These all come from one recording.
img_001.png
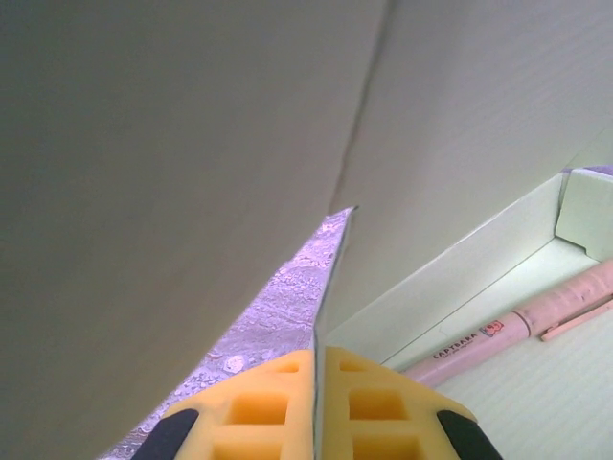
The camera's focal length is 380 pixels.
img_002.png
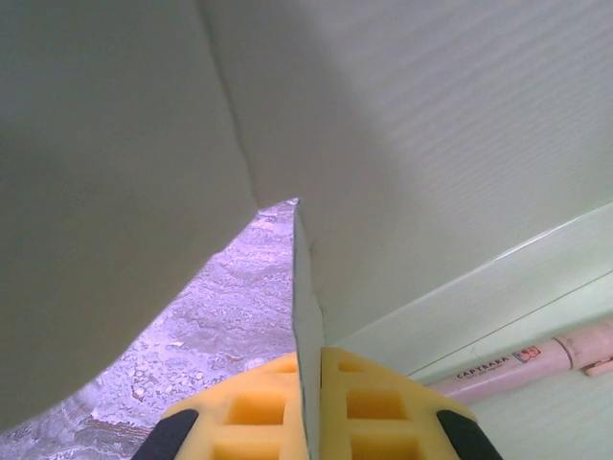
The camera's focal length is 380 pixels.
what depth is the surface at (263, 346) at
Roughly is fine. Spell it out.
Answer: Nineteen centimetres
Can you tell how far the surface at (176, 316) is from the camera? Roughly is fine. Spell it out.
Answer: Twenty-three centimetres
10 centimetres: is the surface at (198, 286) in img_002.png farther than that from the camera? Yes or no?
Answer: Yes
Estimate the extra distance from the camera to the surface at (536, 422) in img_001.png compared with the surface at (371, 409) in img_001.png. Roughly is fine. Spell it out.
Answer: Six centimetres
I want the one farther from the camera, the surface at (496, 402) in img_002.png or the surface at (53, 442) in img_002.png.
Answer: The surface at (53, 442) in img_002.png
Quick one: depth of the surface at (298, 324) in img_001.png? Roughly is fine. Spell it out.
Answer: Twenty centimetres
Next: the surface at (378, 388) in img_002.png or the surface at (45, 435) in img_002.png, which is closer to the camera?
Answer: The surface at (378, 388) in img_002.png
